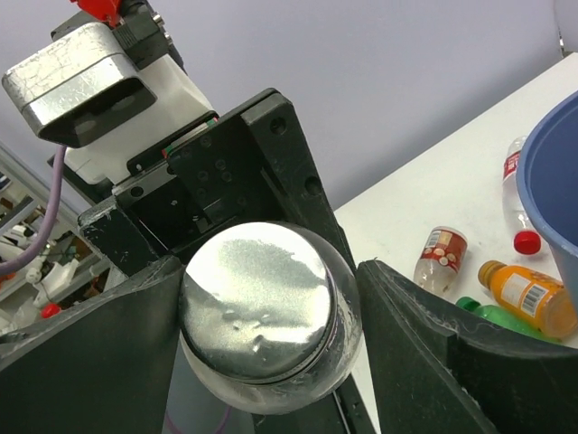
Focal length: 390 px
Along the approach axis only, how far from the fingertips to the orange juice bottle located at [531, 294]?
5.3 inches

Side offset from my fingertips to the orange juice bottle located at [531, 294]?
right 11.4 inches

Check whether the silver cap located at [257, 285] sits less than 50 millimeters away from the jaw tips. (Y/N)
Y

